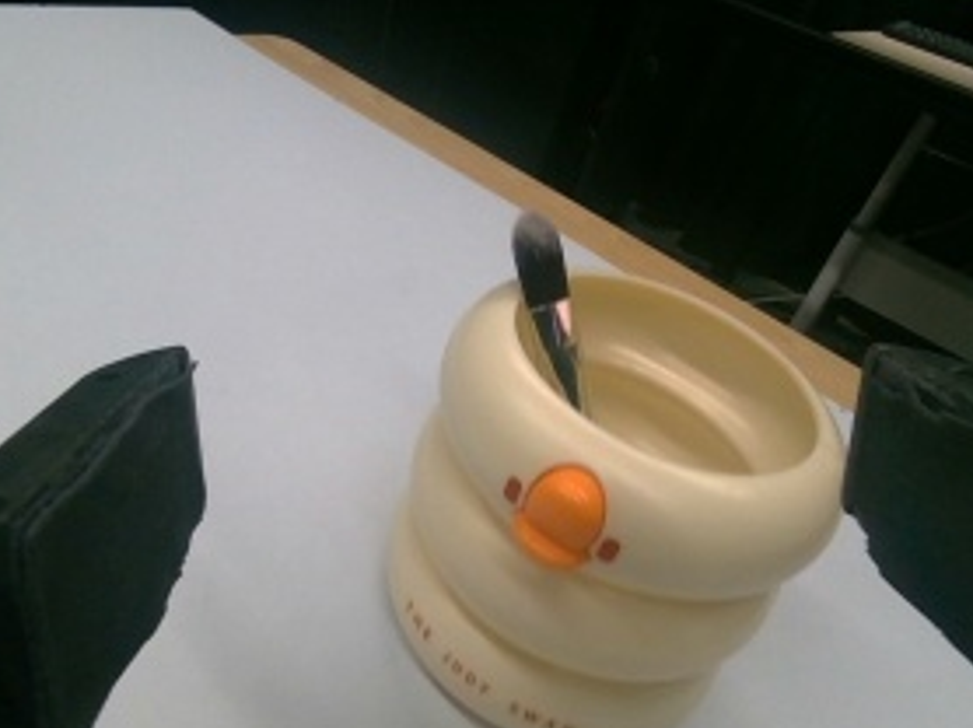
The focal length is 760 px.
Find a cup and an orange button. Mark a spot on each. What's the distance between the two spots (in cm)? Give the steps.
Cup: at (607, 533), depth: about 15.1 cm
Orange button: at (561, 516), depth: about 15.1 cm
Offset in the image plane: about 1.0 cm
Depth offset = 15.1 - 15.1 = 0.0 cm
Total distance = sqrt(offset in the image plane^2 + depth offset^2) = sqrt(1.0^2 + 0.0^2) = 1.0 cm
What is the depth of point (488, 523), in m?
0.175
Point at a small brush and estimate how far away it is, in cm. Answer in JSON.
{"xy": [533, 236], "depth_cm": 19.1}
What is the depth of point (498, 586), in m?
0.174
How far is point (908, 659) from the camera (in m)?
0.261
